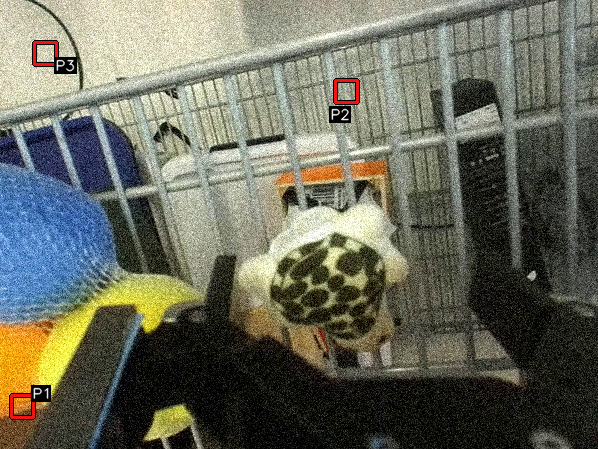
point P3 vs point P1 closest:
point P1
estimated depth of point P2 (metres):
0.797
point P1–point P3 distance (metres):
0.913
